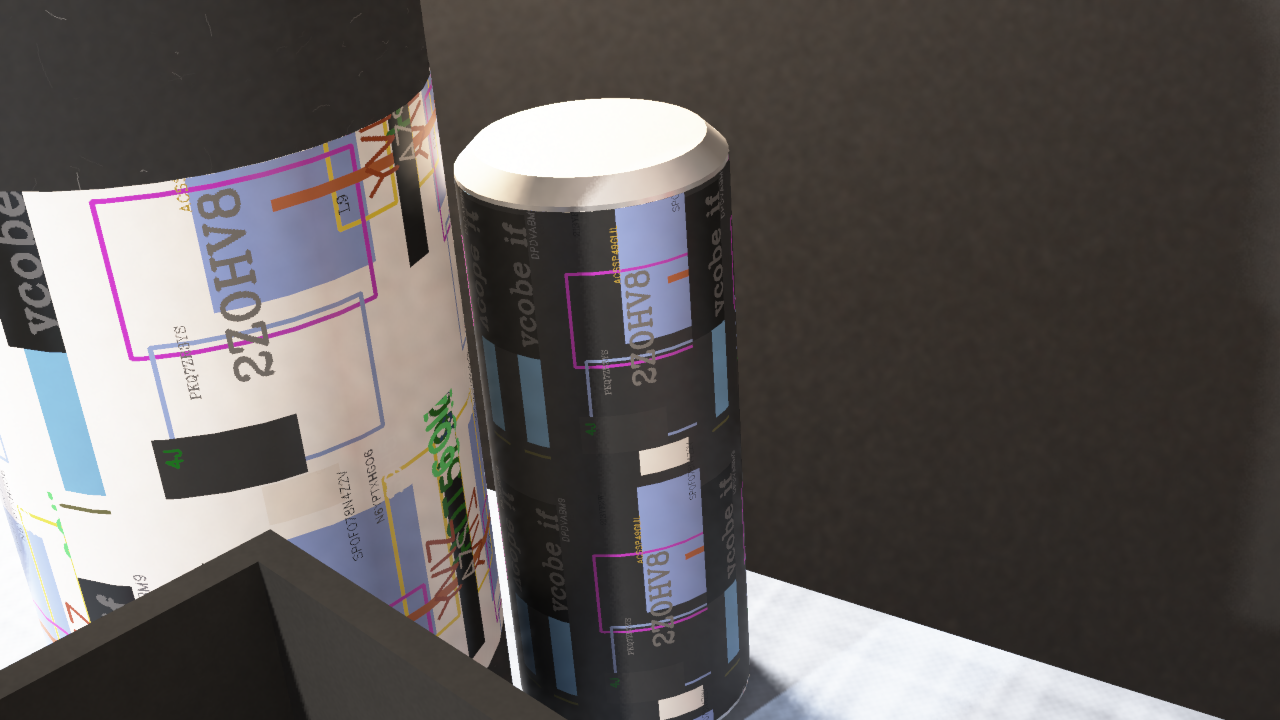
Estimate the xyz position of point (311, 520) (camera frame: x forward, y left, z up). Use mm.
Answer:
(244, 54, -27)

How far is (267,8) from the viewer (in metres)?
0.210

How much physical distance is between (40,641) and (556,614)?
15.1 cm

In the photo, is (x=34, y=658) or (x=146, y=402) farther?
(x=146, y=402)

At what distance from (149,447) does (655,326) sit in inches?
3.65

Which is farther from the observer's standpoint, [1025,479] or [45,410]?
[1025,479]

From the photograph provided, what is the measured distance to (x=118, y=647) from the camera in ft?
0.577

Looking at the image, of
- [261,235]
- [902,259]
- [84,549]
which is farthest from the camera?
[902,259]

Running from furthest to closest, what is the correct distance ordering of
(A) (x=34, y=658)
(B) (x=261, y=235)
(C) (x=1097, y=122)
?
(C) (x=1097, y=122)
(B) (x=261, y=235)
(A) (x=34, y=658)

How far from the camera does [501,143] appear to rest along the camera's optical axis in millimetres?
281

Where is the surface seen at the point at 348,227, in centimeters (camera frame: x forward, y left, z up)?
(23.0, 4.5, 2.1)

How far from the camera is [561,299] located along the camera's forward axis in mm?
270

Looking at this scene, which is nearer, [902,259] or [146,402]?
[146,402]

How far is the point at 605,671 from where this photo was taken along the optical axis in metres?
0.310

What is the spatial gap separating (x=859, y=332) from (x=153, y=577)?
1.134 ft

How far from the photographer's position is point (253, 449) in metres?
0.235

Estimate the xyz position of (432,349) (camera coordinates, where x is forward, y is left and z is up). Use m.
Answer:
(0.255, 0.036, 0.002)

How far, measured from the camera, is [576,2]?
0.551 m

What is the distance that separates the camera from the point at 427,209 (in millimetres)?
248

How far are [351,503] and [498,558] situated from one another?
0.488ft

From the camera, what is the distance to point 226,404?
230 millimetres

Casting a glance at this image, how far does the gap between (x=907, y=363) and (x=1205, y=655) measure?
0.481ft

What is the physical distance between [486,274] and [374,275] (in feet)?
0.140
